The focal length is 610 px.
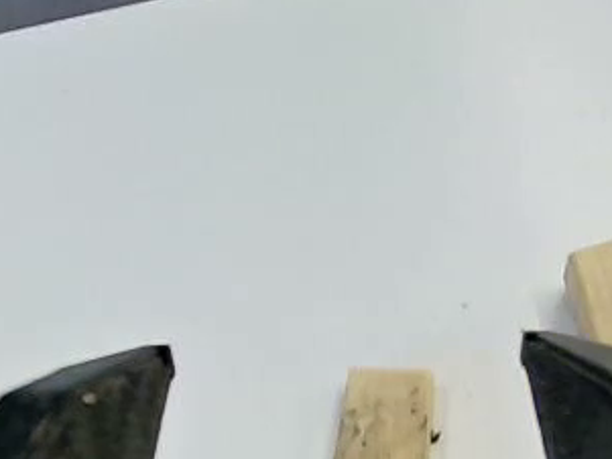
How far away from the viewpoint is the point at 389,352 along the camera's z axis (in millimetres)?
207

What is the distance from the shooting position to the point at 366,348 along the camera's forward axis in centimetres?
21.0

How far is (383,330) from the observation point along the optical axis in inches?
8.45

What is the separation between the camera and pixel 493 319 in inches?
8.22

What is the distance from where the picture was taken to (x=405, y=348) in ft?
0.68

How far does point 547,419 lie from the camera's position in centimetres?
8.8
